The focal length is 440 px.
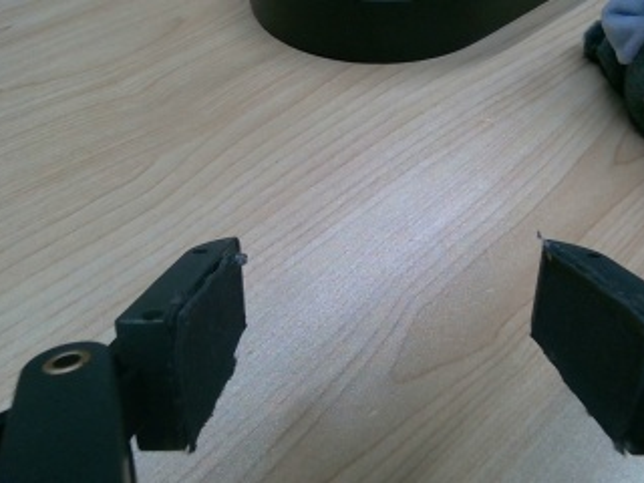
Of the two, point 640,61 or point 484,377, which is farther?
point 640,61

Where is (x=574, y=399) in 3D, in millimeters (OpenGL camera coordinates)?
(72, -45, -119)

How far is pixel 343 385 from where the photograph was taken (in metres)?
0.127

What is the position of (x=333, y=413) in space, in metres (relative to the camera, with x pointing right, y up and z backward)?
(0.003, -0.048, -0.122)

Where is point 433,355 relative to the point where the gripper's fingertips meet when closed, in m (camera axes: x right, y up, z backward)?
(0.017, -0.027, -0.017)

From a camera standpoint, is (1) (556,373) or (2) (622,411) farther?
(1) (556,373)

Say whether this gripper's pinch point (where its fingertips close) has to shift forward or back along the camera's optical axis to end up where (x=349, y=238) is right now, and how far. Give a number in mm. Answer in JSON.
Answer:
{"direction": "forward", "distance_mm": 44}

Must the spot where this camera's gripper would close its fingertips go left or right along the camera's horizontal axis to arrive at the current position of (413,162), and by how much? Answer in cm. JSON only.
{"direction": "right", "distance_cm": 2.1}

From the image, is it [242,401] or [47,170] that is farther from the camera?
[47,170]

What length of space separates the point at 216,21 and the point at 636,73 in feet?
0.683

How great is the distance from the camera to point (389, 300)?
14.1 cm

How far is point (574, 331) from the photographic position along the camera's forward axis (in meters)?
0.080

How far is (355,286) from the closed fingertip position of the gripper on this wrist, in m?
0.034

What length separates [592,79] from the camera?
0.652ft

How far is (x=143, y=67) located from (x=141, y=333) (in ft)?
0.644

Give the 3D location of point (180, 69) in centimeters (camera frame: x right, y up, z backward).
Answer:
(-7.0, 8.6, -22.2)

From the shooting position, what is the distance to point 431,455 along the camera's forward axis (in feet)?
0.375

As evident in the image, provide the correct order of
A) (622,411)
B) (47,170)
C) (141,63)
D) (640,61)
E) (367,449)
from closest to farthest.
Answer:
(622,411), (367,449), (640,61), (47,170), (141,63)

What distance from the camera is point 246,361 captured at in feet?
0.438

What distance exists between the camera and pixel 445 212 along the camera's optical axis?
0.525 feet

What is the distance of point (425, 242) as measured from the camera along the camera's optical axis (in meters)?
0.153

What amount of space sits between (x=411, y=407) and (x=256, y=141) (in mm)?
123

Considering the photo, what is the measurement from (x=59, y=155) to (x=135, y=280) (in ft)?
0.259

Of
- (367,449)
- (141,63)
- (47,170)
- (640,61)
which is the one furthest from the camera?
(141,63)

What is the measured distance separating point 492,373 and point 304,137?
0.119 m

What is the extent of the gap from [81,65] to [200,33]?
62 mm

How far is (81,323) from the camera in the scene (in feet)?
0.475
